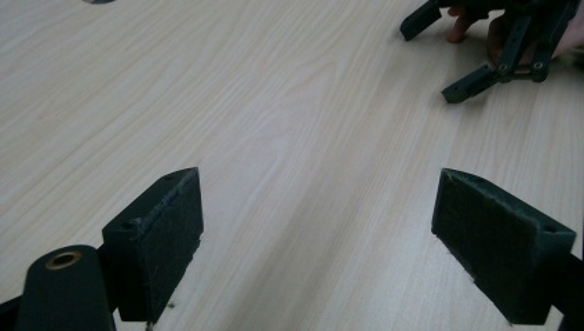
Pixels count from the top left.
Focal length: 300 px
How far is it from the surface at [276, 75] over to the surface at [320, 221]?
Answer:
15.0 cm
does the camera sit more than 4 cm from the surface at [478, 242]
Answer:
Yes
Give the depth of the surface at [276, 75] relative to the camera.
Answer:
28.6 cm
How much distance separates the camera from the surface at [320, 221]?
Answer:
21.3 cm
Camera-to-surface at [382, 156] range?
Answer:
24.4 cm
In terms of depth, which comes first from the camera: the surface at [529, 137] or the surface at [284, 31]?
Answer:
The surface at [529, 137]
